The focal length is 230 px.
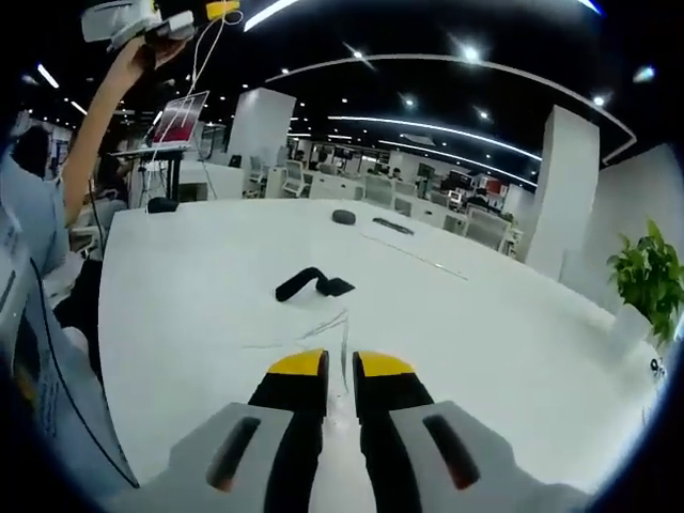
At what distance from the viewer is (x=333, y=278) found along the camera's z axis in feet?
1.11

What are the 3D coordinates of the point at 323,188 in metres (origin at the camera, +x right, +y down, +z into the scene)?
(-0.239, -0.917, 3.048)

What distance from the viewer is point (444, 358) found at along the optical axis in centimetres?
21.1

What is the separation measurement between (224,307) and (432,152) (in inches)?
242.33

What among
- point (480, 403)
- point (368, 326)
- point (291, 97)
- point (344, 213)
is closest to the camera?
point (480, 403)

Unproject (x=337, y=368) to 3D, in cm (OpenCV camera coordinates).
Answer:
(-0.3, 10.0, 18.1)

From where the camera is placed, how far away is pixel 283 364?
3.59 inches

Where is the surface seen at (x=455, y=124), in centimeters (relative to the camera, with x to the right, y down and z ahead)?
(249.8, -282.1, 384.2)

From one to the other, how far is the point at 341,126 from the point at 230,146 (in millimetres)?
2740

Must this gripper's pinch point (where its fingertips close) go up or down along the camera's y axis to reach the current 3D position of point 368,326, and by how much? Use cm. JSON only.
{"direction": "down", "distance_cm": 2.6}

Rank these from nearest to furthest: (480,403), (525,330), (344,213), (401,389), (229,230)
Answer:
(401,389) < (480,403) < (525,330) < (229,230) < (344,213)

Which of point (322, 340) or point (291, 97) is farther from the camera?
point (291, 97)

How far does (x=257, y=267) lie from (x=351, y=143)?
224.13 inches

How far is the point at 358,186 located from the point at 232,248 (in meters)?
2.58

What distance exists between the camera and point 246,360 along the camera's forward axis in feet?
0.54

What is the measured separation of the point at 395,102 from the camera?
386.9 cm

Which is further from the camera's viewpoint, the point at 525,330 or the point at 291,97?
the point at 291,97

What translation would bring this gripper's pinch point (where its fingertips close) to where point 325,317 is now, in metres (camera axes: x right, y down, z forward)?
(-0.028, 0.016, 0.119)

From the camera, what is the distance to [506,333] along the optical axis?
0.27 meters

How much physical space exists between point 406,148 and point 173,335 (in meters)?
6.11

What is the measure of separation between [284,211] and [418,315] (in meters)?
0.53

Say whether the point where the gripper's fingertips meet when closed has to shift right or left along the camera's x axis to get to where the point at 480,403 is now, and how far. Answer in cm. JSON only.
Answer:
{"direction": "right", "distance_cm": 12.3}

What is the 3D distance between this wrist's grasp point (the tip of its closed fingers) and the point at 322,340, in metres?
0.09

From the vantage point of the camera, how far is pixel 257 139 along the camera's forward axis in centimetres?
404.2

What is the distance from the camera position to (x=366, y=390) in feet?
0.24

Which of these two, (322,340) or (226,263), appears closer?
(322,340)

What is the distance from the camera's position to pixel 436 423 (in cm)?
5.0
